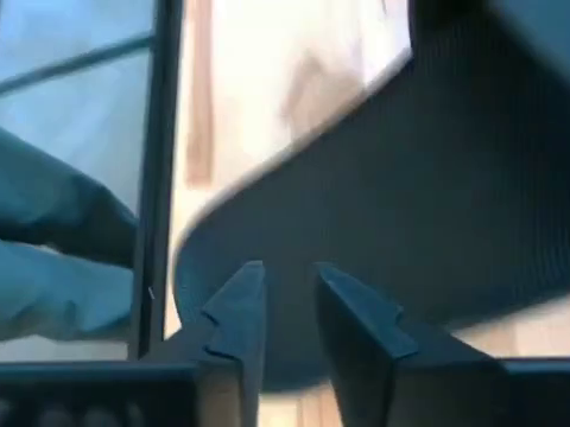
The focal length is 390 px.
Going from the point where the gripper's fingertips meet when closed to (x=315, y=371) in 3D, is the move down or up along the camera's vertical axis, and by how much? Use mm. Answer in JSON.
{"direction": "down", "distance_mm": 35}

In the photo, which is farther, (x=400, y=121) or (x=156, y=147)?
(x=156, y=147)

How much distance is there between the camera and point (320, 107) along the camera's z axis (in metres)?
0.177

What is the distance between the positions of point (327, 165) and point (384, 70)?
0.061m

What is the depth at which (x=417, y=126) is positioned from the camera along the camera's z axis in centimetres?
12.7

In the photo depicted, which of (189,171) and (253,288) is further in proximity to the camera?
(189,171)

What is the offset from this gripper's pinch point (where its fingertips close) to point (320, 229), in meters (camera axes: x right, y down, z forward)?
(0.008, -0.013, 0.025)

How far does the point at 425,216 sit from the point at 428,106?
0.118ft

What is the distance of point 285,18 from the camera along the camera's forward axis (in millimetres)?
193

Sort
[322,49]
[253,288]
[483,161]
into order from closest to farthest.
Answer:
[253,288]
[483,161]
[322,49]

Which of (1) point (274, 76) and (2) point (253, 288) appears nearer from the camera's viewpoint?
(2) point (253, 288)

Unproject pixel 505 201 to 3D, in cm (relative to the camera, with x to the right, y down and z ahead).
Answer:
(6.3, -0.4, 11.4)

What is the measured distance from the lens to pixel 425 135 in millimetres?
126

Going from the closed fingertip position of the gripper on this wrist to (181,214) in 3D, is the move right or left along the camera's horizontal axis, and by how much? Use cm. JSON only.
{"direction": "left", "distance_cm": 5.6}

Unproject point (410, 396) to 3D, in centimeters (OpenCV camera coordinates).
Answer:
(1.8, 2.7, 5.7)

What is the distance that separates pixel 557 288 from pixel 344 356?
0.230 ft

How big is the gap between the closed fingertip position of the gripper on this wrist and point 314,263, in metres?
0.025

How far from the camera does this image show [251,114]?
0.188 metres

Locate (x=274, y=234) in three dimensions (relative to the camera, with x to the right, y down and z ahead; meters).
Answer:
(-0.004, 0.008, 0.140)

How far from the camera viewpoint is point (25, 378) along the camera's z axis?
0.032 m

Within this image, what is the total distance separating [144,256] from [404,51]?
0.152m

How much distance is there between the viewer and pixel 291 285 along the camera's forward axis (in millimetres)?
135

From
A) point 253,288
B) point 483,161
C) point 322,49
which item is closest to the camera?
point 253,288

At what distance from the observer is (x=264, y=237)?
0.141 m

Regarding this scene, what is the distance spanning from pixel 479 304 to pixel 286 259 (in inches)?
2.41

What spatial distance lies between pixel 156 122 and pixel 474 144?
0.153 metres

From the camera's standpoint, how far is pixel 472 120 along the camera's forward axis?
120mm
